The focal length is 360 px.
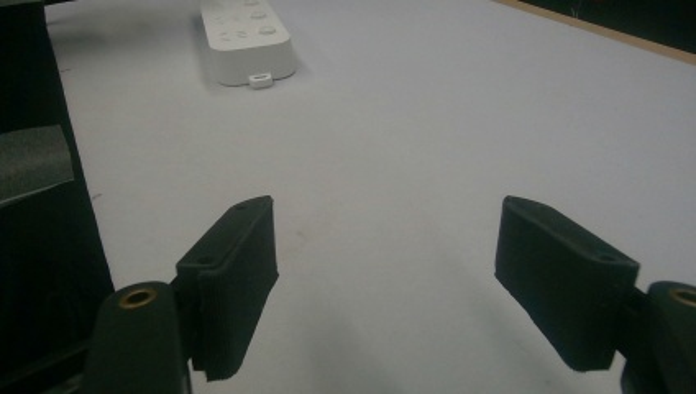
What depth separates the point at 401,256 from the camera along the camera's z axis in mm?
178

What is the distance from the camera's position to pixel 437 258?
0.582 ft

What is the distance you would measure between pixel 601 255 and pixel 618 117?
0.895 ft

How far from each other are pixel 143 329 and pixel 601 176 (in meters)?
0.259

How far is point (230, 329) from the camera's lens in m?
0.067

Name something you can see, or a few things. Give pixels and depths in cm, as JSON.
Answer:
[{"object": "power strip", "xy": [247, 32], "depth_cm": 30.9}]

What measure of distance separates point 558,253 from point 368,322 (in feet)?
0.305

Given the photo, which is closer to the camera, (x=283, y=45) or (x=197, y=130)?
(x=197, y=130)

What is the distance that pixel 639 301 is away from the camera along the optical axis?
0.222 ft

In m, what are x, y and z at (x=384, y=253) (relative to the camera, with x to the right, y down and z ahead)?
(0.019, 0.029, 0.179)

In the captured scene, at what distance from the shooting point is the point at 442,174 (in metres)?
0.224

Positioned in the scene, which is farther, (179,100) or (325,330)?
(179,100)

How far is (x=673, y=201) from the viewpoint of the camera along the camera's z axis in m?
0.209

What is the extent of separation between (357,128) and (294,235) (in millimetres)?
107

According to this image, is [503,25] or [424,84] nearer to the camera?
[424,84]

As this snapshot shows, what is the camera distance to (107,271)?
6.74 inches

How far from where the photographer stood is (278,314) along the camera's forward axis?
6.09 inches

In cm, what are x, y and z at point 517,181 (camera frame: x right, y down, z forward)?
(10.6, -0.9, 22.0)
